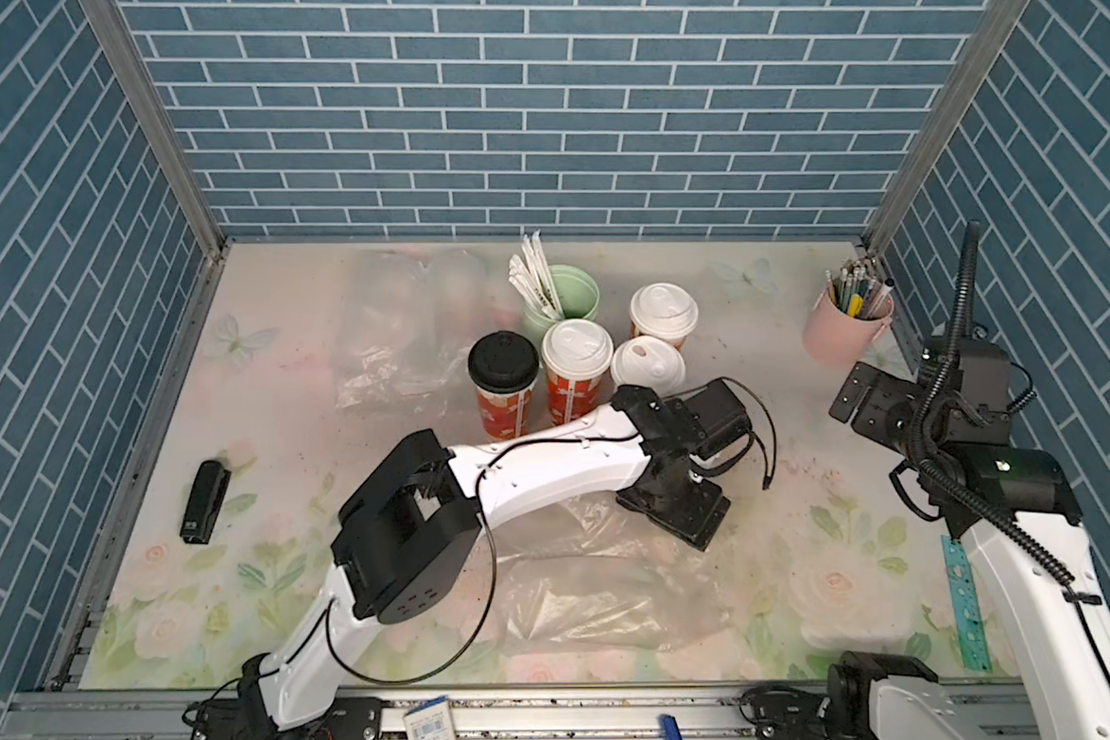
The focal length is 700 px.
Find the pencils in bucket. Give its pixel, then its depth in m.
(863, 289), 0.965 m
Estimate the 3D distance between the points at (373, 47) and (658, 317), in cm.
54.6
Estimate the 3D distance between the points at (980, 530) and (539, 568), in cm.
50.0
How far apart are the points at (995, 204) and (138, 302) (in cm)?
124.2
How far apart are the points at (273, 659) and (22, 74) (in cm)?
69.9
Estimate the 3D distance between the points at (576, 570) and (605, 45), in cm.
70.7
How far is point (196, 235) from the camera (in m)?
1.22
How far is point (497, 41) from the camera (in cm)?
97.9
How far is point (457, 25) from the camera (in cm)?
96.4
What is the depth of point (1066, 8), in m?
0.85
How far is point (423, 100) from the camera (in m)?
1.05
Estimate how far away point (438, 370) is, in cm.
101.9
